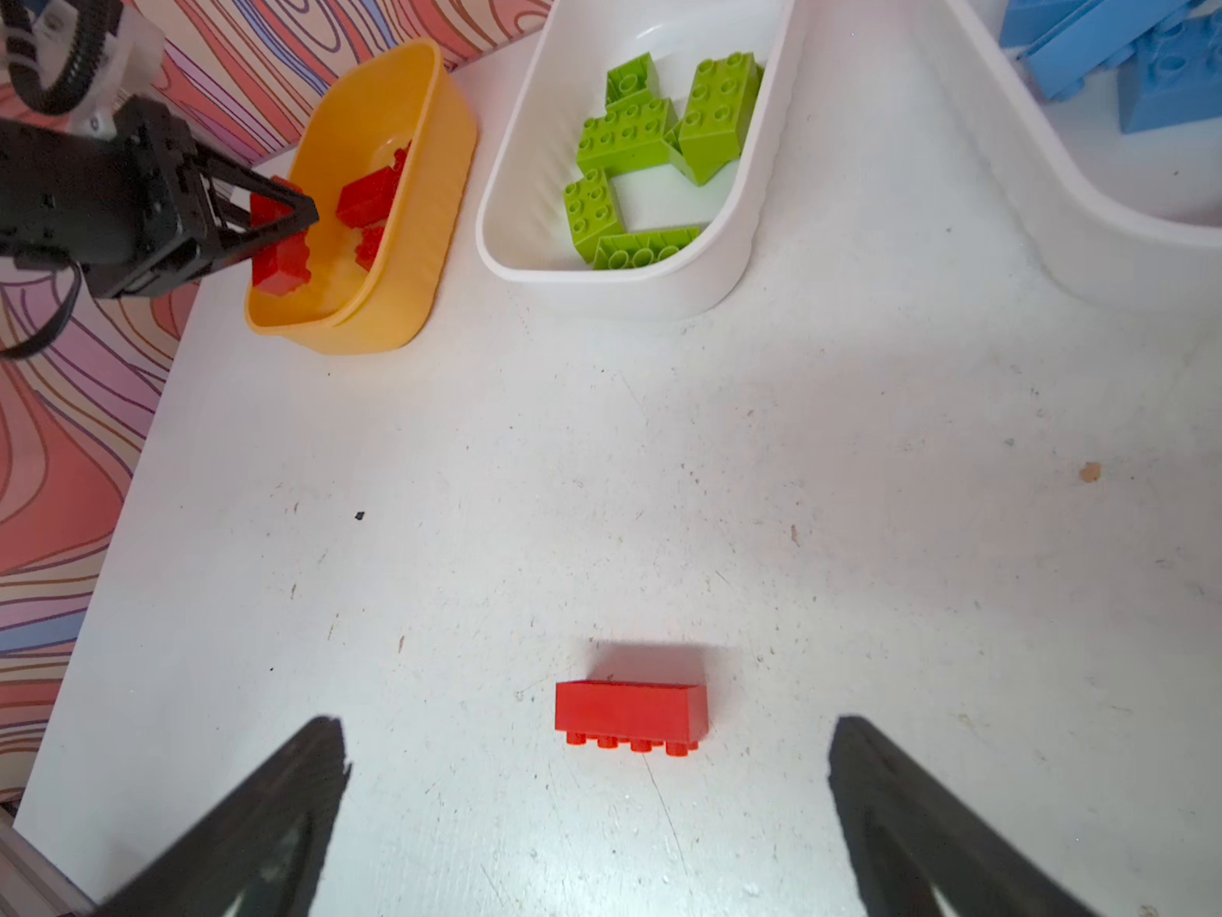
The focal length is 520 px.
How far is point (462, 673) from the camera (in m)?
0.309
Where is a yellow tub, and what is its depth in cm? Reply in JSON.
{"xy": [394, 103], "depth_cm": 47.7}
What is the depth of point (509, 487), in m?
0.331
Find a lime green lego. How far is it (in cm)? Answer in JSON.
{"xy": [623, 145], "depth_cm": 34.0}
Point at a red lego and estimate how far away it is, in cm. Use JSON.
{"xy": [644, 713], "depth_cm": 22.4}
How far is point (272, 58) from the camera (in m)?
0.574
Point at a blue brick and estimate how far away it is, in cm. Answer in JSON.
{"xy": [1090, 41], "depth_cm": 21.3}
